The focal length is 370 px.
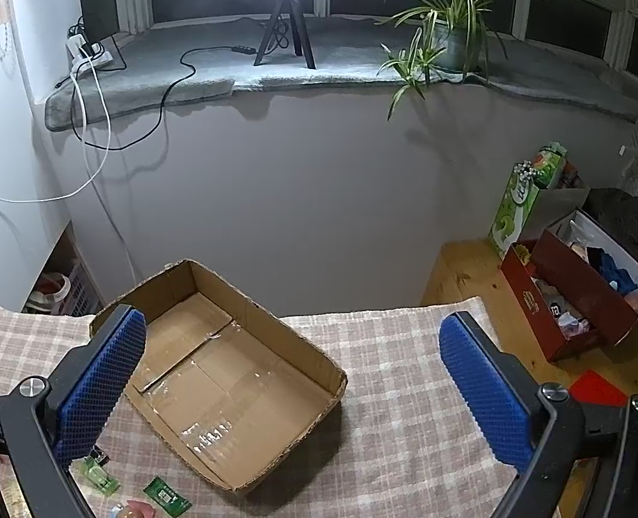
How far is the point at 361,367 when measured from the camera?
421 millimetres

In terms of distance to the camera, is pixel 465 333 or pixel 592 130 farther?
pixel 592 130

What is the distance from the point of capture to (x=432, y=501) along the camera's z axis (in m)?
0.301

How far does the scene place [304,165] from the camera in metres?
0.740

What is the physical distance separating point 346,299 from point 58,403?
1003 mm

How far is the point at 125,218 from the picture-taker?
78.8 cm

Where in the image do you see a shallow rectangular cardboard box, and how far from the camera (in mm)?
(227, 386), 390 mm

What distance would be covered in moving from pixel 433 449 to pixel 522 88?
2.361ft

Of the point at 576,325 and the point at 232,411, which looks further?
the point at 576,325

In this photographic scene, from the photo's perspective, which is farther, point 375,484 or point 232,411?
point 232,411

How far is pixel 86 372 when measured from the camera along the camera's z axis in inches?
2.92

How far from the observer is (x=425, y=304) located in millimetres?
1072

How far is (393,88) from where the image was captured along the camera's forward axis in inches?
25.17

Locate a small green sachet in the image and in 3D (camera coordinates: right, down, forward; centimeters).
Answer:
(166, 496), at (-14.4, 24.8, 29.1)

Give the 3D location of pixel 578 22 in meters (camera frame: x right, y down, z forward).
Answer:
(1.239, -1.008, 1.107)

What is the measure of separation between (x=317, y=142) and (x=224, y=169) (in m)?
0.201

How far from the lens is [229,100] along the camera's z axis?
2.050 ft

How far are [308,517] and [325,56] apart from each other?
801 mm

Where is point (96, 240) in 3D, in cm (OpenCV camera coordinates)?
(-57.2, -3.2, 82.7)
